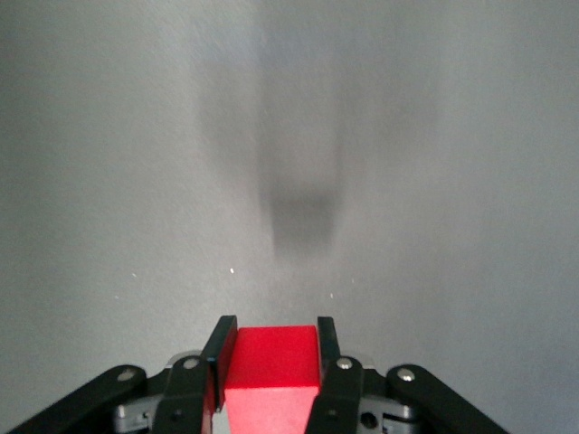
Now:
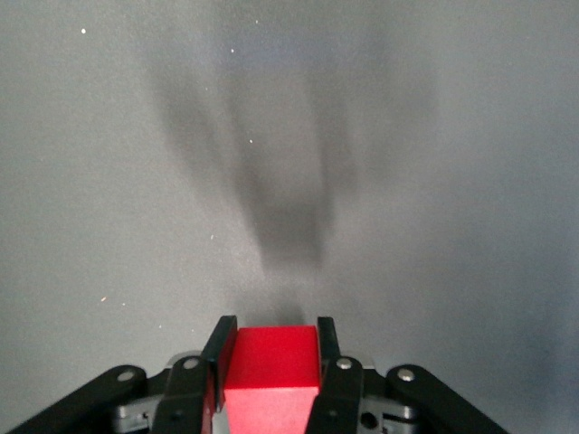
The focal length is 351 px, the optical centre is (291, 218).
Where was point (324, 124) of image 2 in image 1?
[385, 349]
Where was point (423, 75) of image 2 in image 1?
[459, 326]
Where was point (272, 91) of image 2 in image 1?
[353, 324]
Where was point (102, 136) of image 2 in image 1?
hidden
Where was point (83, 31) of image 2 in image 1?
[233, 272]
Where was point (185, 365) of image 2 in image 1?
on the gripper
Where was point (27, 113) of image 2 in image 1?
[176, 316]
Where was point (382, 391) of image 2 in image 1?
on the gripper
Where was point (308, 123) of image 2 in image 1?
[374, 347]
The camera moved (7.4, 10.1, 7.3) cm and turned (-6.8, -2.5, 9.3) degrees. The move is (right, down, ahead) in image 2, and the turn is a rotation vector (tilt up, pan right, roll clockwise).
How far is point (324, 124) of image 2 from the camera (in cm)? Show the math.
Match in image 1: (385, 349)
Lens distortion: small
Without the rotation = (385, 349) rotated by (6.8, 2.5, -9.3) degrees = (414, 287)
Disparity in y = 287 - 124 = 163 px
Pixels from centre = 287 - 218 = 69 px
Depth = (focal length * move down - pixels from centre * move ahead) / disparity = (351 * 10.1 - 69 * 7.3) / 163 = (3545.1 - 503.7) / 163 = 3041.4 / 163 = 18.7 cm
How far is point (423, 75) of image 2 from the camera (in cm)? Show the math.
Match in image 1: (459, 326)
Lens distortion: small
Without the rotation = (459, 326) rotated by (6.8, 2.5, -9.3) degrees = (486, 255)
Disparity in y = 255 - 75 = 180 px
Pixels from centre = 255 - 218 = 37 px
Depth = (focal length * move down - pixels from centre * move ahead) / disparity = (351 * 10.1 - 37 * 7.3) / 180 = (3545.1 - 270.1) / 180 = 3275 / 180 = 18.2 cm
